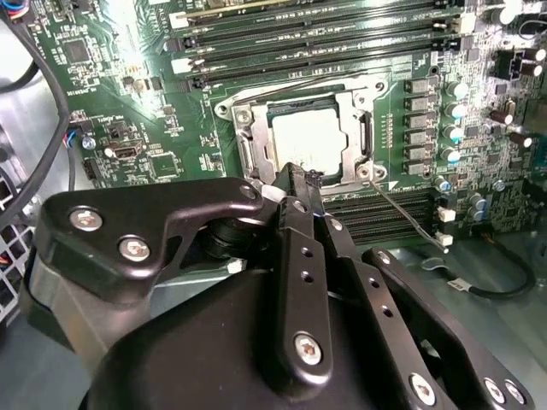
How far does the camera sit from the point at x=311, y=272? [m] Approximately 0.087 m.
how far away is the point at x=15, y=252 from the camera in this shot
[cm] Looks like 23.3 cm.
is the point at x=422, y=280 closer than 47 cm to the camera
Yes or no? yes
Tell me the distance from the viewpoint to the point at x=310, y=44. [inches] Roughly 7.4 in.
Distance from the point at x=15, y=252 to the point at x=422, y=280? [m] Roughly 0.282 m.
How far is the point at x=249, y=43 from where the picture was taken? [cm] Close to 18.6 cm.
